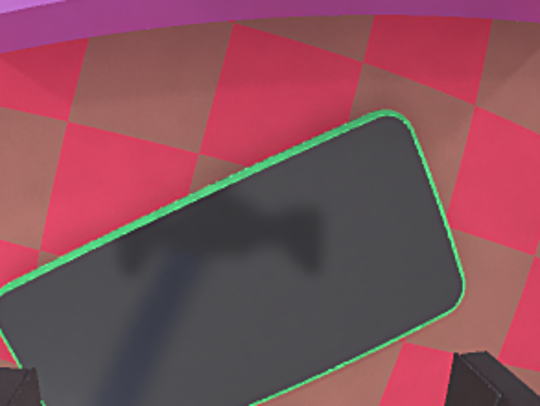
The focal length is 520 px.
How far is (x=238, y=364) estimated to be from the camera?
164 millimetres

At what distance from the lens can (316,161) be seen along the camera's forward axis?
160 millimetres

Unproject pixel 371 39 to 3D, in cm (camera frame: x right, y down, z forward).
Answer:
(3.5, -5.5, 16.7)

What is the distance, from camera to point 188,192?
0.539 feet

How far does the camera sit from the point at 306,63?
165 millimetres

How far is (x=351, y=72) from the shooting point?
0.548 feet

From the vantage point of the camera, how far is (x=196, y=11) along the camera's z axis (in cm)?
14.4

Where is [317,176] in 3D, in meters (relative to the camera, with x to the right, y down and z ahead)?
(0.015, -0.008, 0.161)

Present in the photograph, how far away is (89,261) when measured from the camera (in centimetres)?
15.4

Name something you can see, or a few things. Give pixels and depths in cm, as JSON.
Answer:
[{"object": "phone", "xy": [236, 290], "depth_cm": 16.1}]

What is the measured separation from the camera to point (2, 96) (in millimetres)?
153
